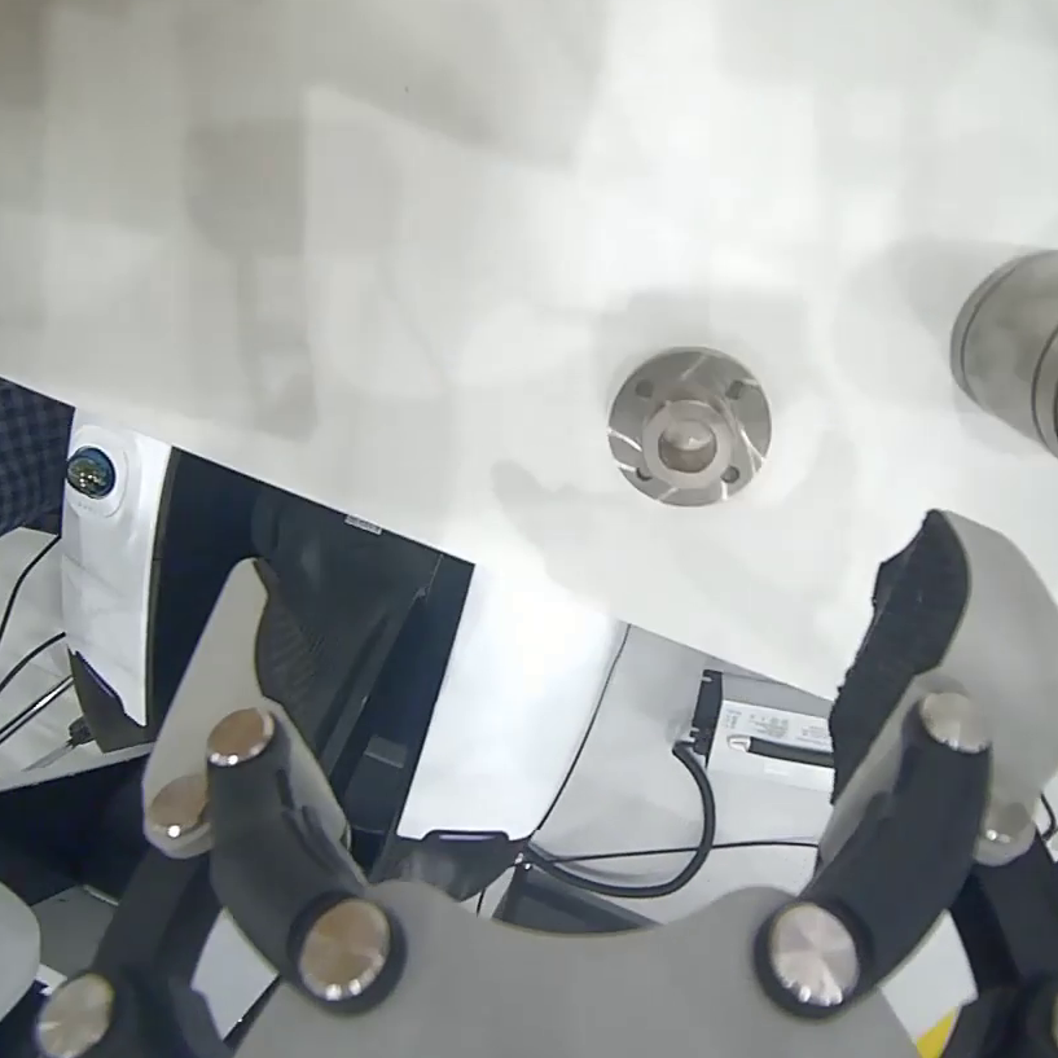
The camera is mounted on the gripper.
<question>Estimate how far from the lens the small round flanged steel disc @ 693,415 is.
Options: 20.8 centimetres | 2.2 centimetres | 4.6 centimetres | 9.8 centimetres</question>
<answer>20.8 centimetres</answer>
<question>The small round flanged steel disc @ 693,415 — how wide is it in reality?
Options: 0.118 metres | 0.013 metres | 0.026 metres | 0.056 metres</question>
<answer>0.056 metres</answer>
